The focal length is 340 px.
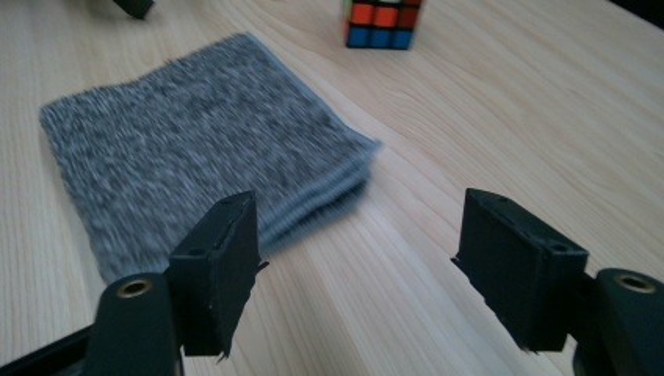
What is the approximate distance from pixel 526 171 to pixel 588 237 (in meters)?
0.051

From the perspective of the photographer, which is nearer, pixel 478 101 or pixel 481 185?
pixel 481 185

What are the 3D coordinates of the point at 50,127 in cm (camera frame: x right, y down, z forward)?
(-16.3, -3.5, 19.6)

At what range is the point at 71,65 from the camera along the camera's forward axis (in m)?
0.237

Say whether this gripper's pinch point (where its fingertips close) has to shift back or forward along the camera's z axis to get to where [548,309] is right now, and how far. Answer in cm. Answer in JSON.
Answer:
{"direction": "back", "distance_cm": 4.5}

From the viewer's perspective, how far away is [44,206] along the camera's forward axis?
17.4 centimetres

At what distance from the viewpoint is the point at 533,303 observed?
68 mm

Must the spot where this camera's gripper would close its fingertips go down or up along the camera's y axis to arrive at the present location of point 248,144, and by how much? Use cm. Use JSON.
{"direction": "up", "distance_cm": 3.2}

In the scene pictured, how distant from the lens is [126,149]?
0.194 m

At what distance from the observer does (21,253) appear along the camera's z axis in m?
0.159

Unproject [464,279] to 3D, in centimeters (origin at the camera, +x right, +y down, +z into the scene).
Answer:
(6.8, 4.7, 17.4)

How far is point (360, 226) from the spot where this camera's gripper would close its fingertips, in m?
0.075

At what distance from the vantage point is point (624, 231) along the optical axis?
20.1 centimetres

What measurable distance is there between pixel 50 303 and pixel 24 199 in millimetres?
63

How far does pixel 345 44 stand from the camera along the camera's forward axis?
0.927 feet

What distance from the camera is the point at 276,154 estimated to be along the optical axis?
20.2cm

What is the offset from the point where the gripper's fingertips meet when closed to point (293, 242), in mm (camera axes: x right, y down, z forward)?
(-28, 22, 65)

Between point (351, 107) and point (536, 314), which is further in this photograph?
point (351, 107)

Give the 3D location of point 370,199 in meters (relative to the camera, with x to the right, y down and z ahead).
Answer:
(0.022, 0.007, 0.197)

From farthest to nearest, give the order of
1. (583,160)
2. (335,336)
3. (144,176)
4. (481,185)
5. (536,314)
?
(583,160), (481,185), (144,176), (335,336), (536,314)

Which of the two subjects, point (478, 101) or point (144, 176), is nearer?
point (144, 176)

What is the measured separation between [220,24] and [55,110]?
0.141m

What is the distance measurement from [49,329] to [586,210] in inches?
11.28

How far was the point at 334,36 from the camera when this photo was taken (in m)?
0.289

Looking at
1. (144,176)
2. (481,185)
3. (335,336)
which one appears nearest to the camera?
(335,336)

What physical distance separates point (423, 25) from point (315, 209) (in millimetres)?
225

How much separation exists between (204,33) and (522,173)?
26.0 cm
